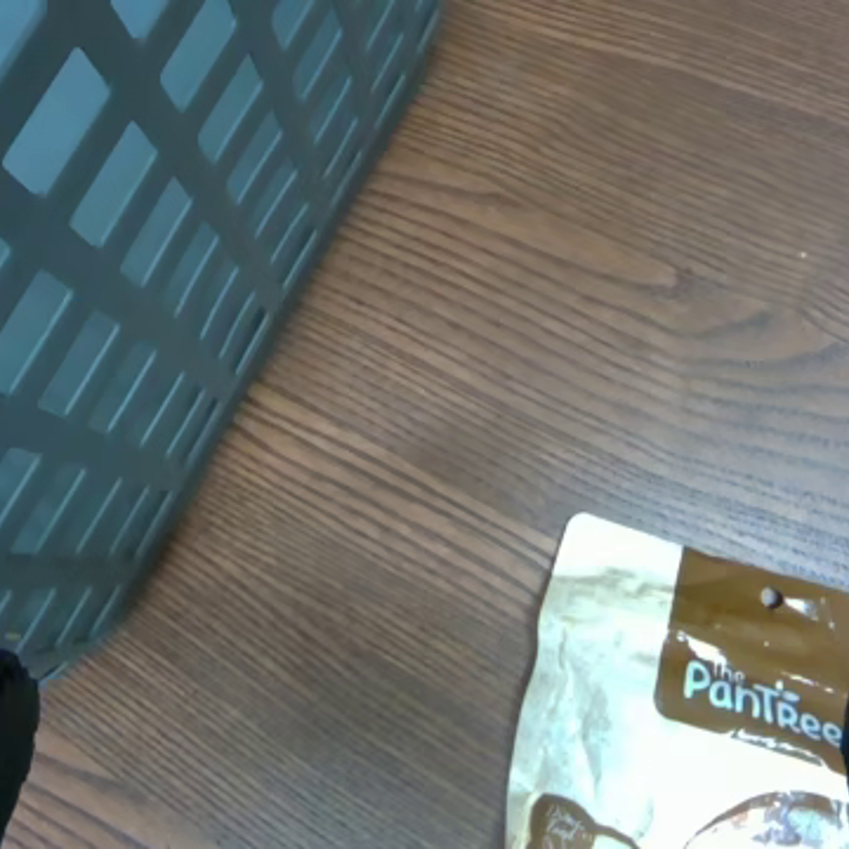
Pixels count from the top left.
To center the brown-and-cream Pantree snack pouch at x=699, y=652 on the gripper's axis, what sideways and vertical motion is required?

9 cm right, then 11 cm down

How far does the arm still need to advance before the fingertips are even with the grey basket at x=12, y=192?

7 cm

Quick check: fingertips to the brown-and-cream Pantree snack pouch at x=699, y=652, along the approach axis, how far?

13 cm

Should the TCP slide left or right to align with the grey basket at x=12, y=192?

left

